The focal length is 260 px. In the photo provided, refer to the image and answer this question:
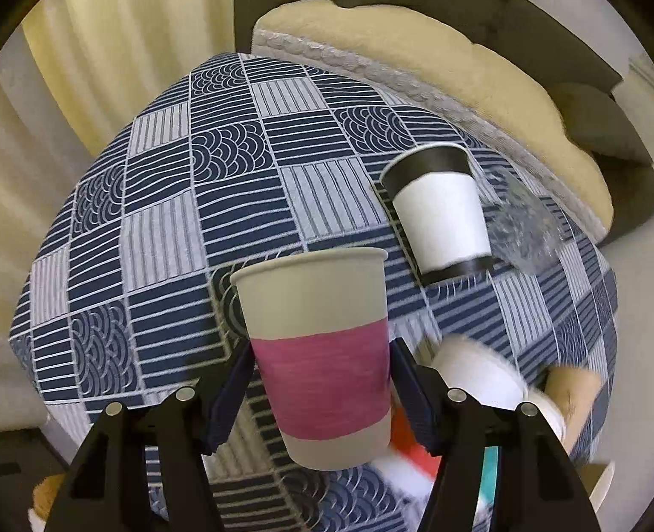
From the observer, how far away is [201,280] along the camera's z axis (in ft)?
0.562

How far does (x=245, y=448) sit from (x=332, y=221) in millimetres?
176

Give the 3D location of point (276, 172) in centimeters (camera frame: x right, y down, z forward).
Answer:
(-4.2, -7.8, 20.8)

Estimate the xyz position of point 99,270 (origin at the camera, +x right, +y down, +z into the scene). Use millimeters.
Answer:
(-191, 1, 159)

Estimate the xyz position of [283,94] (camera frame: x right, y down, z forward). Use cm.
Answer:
(-4.7, -19.3, 24.7)

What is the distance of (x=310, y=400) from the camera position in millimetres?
87

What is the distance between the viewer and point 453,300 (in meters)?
0.192

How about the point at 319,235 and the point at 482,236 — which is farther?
the point at 319,235

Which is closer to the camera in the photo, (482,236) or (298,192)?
(482,236)

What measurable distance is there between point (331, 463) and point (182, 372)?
118mm

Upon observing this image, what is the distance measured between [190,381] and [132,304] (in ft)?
0.243

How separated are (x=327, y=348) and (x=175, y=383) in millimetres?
129

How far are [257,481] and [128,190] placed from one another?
0.865 ft

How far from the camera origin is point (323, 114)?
241mm

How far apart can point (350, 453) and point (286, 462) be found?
8.2 centimetres

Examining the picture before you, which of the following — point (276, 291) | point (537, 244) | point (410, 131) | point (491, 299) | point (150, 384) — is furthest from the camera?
point (410, 131)

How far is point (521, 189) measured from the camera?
164mm

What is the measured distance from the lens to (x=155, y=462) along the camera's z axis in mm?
119

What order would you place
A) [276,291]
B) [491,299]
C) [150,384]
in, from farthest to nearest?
[491,299] > [150,384] > [276,291]

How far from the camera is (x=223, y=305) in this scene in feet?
0.552

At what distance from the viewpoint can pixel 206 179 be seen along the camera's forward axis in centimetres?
19.8

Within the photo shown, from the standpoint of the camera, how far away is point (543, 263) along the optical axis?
0.543 ft
